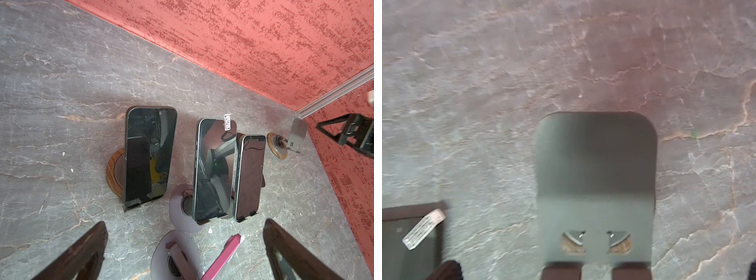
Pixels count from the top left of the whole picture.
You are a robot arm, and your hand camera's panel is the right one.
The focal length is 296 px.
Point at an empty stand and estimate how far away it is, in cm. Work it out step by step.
Pixel: (594, 183)
Edges: (593, 263), (597, 112)
Size in pixels = √((597 - 593)² + (263 - 112)²) = 151 px
Real size ≈ 9.1 cm
Depth = focal length · real size / size in pixels = 296 · 9.1 / 151 = 17.8 cm
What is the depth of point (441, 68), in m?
0.272
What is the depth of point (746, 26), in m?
0.293
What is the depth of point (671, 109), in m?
0.267
